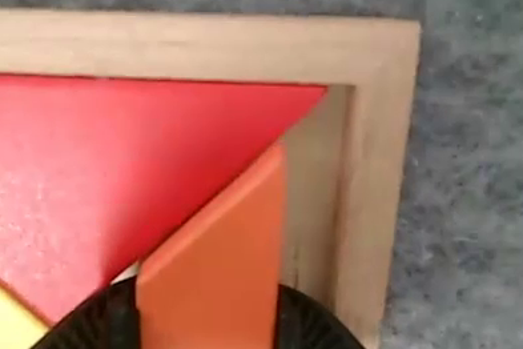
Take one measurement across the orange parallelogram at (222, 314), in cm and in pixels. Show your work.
Real span ≈ 2.6 cm
Opposite edges: (138, 309), (275, 318)
Span in pixels = √((275 - 138)² + (318 - 309)²) = 137 px
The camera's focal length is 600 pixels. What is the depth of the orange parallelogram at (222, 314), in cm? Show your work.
Distance = focal length · real span / span in pixels = 600 · 2.6 / 137 = 11.4 cm
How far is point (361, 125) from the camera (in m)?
0.106
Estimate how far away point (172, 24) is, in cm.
10.3
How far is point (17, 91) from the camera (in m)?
0.109
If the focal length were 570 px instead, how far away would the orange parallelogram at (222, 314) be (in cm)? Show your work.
Distance = focal length · real span / span in pixels = 570 · 2.6 / 137 = 10.8 cm
